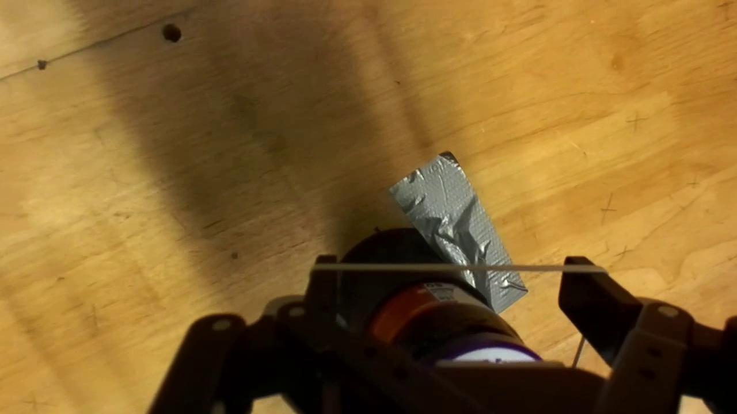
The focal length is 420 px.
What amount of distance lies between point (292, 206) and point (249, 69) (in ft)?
0.28

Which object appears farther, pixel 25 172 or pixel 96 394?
pixel 96 394

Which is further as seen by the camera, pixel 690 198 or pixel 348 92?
pixel 690 198

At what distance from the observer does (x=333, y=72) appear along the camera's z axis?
25.8 centimetres

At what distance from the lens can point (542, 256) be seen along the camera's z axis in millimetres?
314

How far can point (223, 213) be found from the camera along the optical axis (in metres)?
0.26

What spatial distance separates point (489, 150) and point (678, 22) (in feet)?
0.52

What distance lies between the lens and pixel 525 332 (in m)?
0.33

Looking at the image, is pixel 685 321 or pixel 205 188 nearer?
pixel 685 321

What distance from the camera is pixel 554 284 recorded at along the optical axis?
0.32m

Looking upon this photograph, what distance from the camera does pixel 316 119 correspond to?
263 millimetres

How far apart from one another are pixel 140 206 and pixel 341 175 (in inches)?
4.82

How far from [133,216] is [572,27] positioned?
11.93 inches

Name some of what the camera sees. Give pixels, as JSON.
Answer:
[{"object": "pale rubber band", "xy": [530, 268]}]

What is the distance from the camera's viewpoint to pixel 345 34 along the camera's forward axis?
0.25 metres

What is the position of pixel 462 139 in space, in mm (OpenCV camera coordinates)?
(62, -47, 283)

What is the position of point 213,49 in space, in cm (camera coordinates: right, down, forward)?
(-9.0, -9.2, 24.2)

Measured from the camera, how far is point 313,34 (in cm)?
25.0
